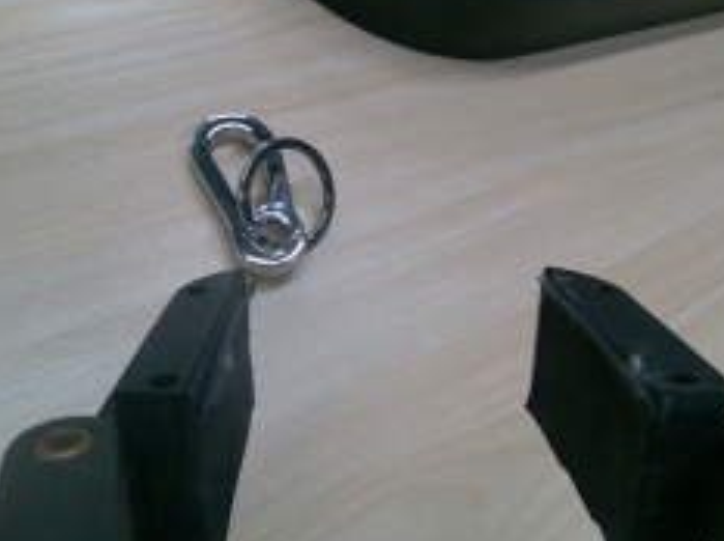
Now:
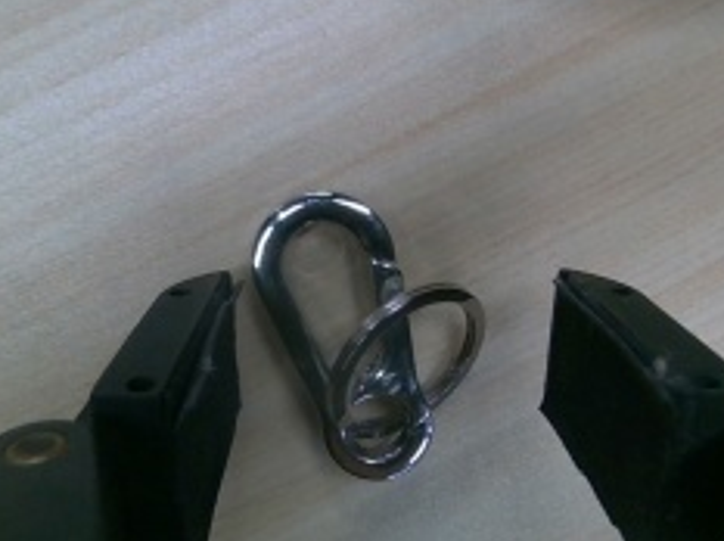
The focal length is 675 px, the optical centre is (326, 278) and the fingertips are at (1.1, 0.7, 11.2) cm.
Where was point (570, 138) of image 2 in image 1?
[376, 123]
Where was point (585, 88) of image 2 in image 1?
[381, 102]
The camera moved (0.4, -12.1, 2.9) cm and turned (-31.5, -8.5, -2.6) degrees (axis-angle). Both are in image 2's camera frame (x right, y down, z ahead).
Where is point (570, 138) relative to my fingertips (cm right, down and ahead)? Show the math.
Same point in image 1: (376, 123)
Lens distortion: small
Without the rotation = (376, 123) rotated by (31.5, 8.5, 2.6) degrees = (541, -391)
Parallax in y = -391 − 138 = -529 px
Pixels from centre = -391 − 278 = -669 px
Depth = (focal length × move down − pixels from centre × move ahead) / parallax = (675 × (-12.1) − (-669) × 2.9) / (-529) = (-8167.5 − (-1940.1)) / (-529) = -6227.4 / (-529) = 11.8 cm
Right of the camera = (x − centre x) × depth / focal length = (570 − 326) × 11.8 / 675 = 4.3 cm
Down from the camera = (y − centre y) × depth / focal length = (138 − 278) × 11.8 / 675 = -2.4 cm
Offset = (right, down, depth) − fingertips = (4.3, -2.4, 11.8) − (1.1, 0.7, 11.2) = (3.2, -3.1, 0.6) cm
If I closed now, would that point be between the fingertips? no
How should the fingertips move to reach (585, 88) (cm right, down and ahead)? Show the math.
Same point in image 1: (381, 102)
Lens distortion: small
Without the rotation = (381, 102) rotated by (31.5, 8.5, 2.6) degrees = (553, -433)
Parallax in y = -433 − 88 = -521 px
Pixels from centre = -433 − 278 = -711 px
Depth = (focal length × move down − pixels from centre × move ahead) / parallax = (675 × (-12.1) − (-711) × 2.9) / (-521) = (-8167.5 − (-2061.9)) / (-521) = -6105.6 / (-521) = 11.7 cm
Right of the camera = (x − centre x) × depth / focal length = (585 − 326) × 11.7 / 675 = 4.5 cm
Down from the camera = (y − centre y) × depth / focal length = (88 − 278) × 11.7 / 675 = -3.3 cm
Offset = (right, down, depth) − fingertips = (4.5, -3.3, 11.7) − (1.1, 0.7, 11.2) = (3.4, -4.0, 0.5) cm
If I closed now, would that point be between the fingertips? no
